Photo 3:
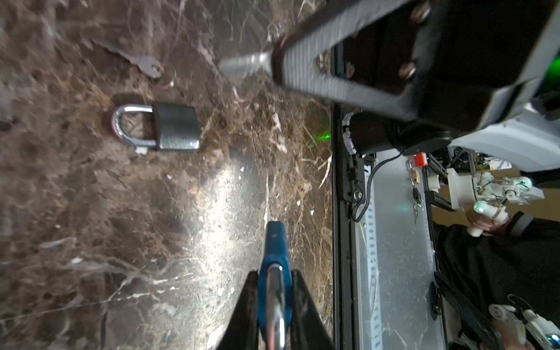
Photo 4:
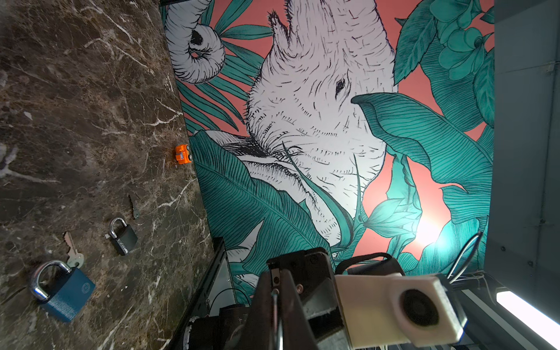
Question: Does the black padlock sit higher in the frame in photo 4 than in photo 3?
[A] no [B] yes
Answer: A

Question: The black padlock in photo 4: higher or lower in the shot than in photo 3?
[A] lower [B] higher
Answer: A

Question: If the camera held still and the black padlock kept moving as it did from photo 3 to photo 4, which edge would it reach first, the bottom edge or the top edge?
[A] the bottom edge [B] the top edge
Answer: A

